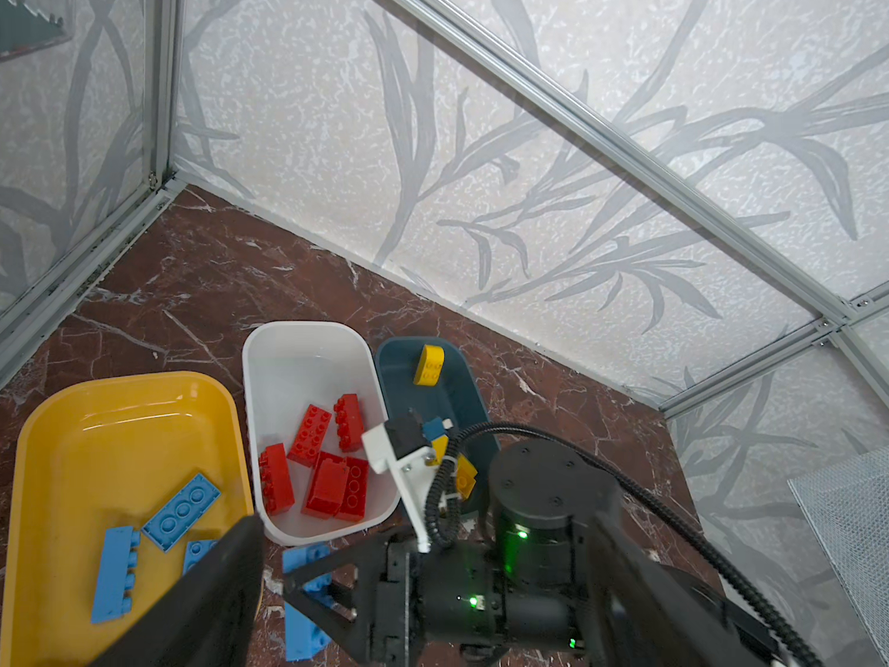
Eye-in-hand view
**Question:** To come in line with the gripper, should the yellow tub at <118, 440> be moved right or left in this photo?
a: left b: right
**Answer:** b: right

**Question:** Based on this photo, does the long blue lego at <185, 509> appear left of the end effector?
a: No b: Yes
**Answer:** b: Yes

**Question:** After a forward step of 5.6 inches, would the gripper's fingertips sit beyond the yellow tub at <118, 440>?
a: Yes b: No
**Answer:** b: No

